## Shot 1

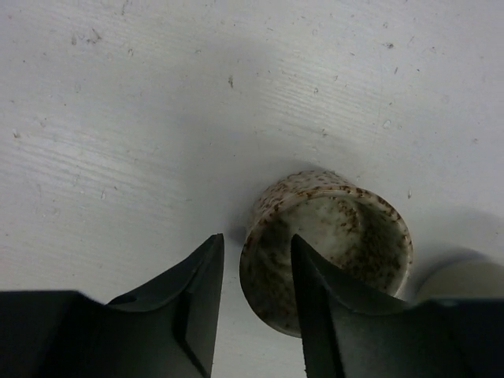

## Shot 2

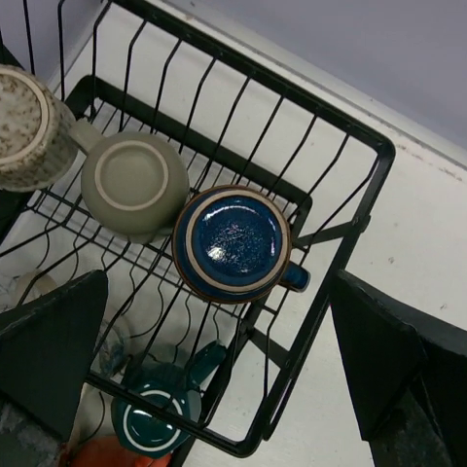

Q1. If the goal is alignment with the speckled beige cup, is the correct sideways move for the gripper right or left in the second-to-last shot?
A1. Right.

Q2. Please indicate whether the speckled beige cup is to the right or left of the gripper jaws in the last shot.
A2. Left.

